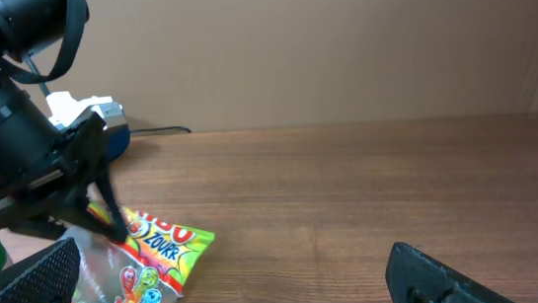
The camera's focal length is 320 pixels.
TCP line-up move for the bag at x=152, y=260: 76 mm left; 154 mm down.
jaw tips to the bag at x=152, y=260 forward along the approach axis: 150 mm.
